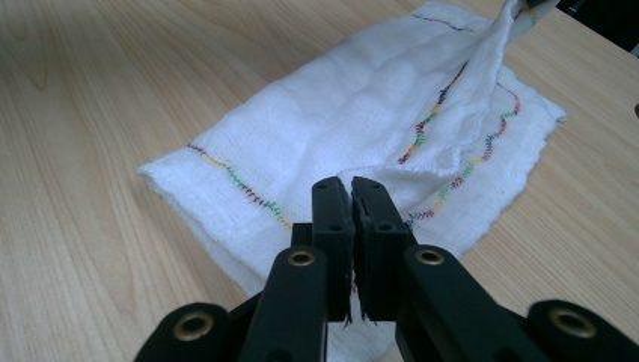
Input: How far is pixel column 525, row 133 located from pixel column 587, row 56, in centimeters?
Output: 16.9 cm.
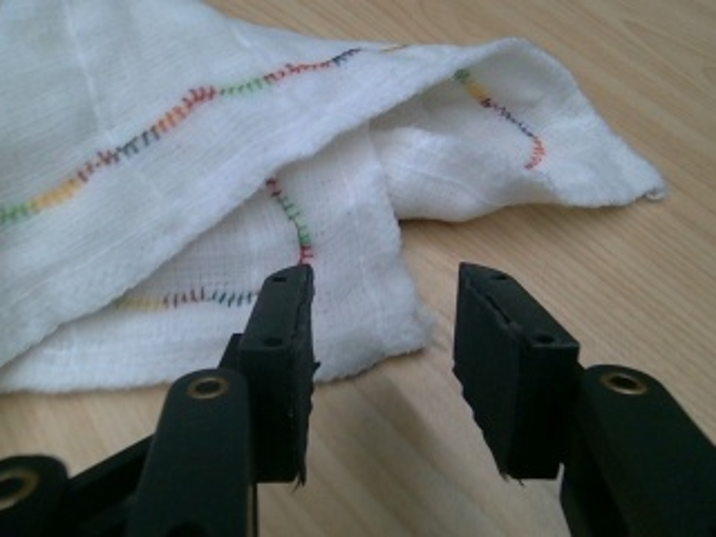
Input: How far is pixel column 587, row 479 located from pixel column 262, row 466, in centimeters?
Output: 4.5 cm.
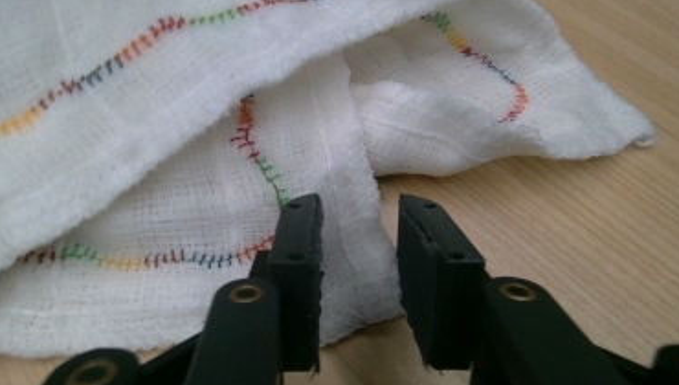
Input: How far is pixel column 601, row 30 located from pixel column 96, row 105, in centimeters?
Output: 18.6 cm.
